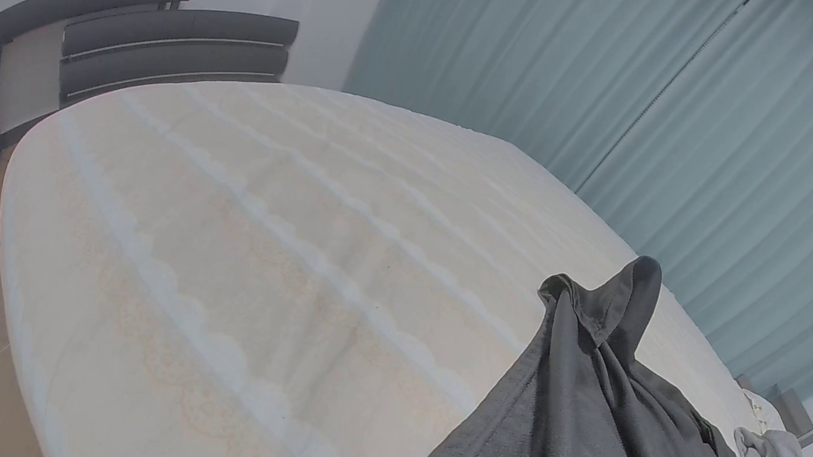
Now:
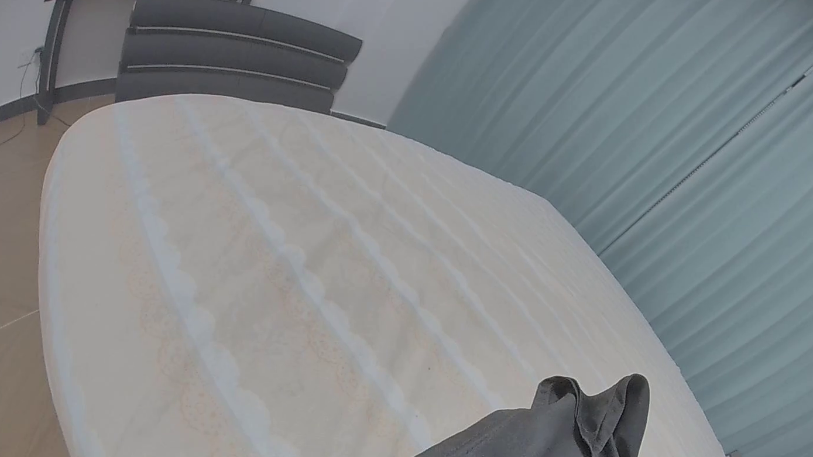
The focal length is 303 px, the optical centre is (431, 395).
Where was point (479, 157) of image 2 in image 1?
[437, 114]
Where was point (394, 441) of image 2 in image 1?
[351, 330]
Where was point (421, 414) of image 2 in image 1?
[382, 305]
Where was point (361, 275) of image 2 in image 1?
[307, 193]
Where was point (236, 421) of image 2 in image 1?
[173, 323]
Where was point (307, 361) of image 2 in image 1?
[249, 264]
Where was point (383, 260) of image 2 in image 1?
[330, 181]
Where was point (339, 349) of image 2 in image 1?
[284, 252]
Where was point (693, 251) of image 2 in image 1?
[669, 176]
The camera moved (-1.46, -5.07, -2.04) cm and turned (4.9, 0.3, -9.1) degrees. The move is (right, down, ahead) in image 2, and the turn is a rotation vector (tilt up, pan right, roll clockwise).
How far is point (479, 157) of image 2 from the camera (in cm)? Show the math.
In image 1: (437, 114)
Lens distortion: too large to triangulate
Estimated depth ~ 145.1 cm
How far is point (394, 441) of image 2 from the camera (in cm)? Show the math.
In image 1: (351, 330)
Lens distortion: small
Without the rotation = (351, 330) rotated by (-4.9, -0.3, 9.1) degrees = (360, 345)
Disparity in y = 345 - 441 = -96 px
Pixels from centre = 345 - 395 = -50 px
Depth = (focal length * move down - pixels from centre * move ahead) / disparity = (303 * (-5.07) - (-50) * (-2.04)) / (-96) = (-1536.21 - 102) / (-96) = -1638.21 / (-96) = 17.1 cm
